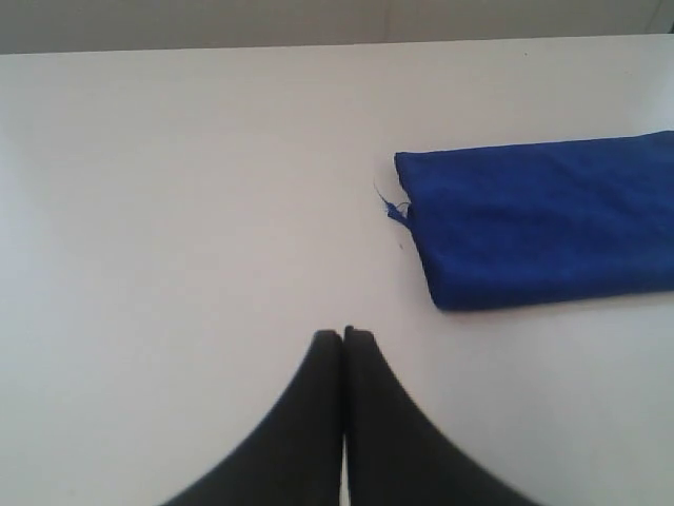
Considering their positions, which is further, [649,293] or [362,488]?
[649,293]

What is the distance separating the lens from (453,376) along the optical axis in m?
0.355

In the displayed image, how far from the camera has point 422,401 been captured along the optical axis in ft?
1.122

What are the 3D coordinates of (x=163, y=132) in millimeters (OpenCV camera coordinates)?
(-177, -101, 538)

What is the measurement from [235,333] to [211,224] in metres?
0.115

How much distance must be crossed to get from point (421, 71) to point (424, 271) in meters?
0.319

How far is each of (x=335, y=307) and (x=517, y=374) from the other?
0.445 ft

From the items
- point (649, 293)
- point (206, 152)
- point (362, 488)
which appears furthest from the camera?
point (206, 152)

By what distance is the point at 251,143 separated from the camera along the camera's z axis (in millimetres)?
530

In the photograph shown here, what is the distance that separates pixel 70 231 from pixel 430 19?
0.758 metres

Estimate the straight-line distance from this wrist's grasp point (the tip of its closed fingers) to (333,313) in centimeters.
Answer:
26.9

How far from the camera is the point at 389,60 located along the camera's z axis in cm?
65.5

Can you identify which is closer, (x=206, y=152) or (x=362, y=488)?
(x=362, y=488)

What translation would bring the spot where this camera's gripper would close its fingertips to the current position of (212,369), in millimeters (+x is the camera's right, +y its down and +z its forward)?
(-85, 63, 232)

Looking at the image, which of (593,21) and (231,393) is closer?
(231,393)

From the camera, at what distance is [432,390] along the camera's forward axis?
0.348 m

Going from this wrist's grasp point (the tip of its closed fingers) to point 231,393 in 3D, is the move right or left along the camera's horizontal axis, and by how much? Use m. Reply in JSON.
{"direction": "left", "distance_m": 0.070}

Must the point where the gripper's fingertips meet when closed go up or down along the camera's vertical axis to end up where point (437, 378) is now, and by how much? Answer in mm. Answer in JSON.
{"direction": "down", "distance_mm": 69}

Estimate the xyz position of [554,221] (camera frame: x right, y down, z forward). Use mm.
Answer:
(186, -7, 442)

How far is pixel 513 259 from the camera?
41.1 centimetres

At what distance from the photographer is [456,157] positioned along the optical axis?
50.1 centimetres

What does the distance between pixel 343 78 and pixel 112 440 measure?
1.511 ft

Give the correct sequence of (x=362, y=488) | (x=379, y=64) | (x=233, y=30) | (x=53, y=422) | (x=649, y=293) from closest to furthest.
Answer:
(x=362, y=488) < (x=53, y=422) < (x=649, y=293) < (x=379, y=64) < (x=233, y=30)

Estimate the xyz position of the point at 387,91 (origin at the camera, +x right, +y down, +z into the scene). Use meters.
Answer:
(0.060, -0.162, 0.606)

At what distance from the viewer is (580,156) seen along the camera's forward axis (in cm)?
50.7

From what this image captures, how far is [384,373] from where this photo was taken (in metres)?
0.092

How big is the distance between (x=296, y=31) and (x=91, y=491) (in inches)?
31.58
